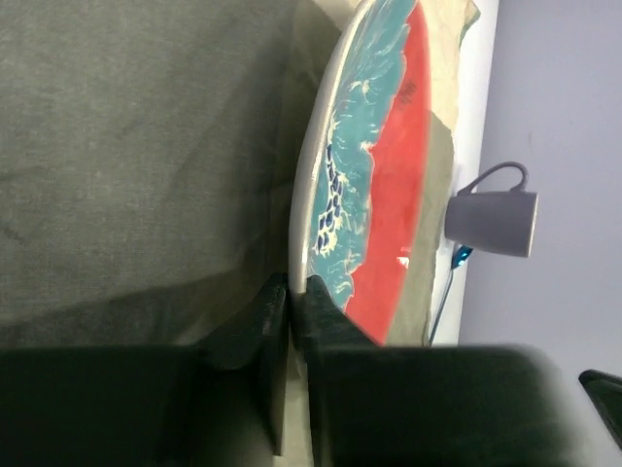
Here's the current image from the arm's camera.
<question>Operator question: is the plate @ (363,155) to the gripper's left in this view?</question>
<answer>no</answer>
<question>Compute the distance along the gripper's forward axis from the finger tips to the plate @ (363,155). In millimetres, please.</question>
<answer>82</answer>
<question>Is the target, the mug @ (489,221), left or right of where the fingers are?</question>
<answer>right</answer>
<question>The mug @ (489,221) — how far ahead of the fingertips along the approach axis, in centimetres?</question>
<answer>22.8</answer>
